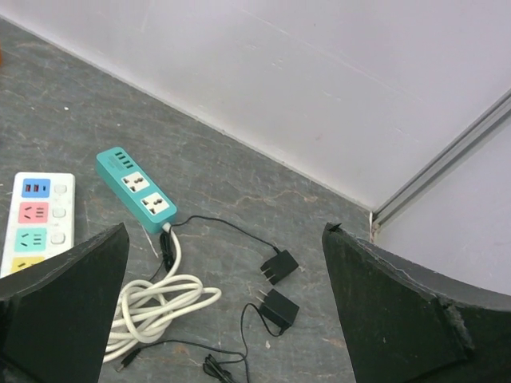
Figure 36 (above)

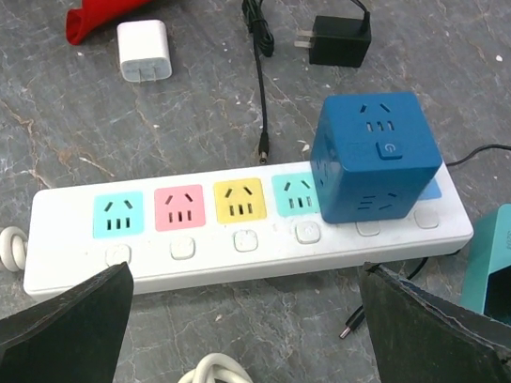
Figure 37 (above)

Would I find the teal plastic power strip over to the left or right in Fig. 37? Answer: right
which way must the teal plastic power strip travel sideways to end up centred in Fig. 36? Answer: right
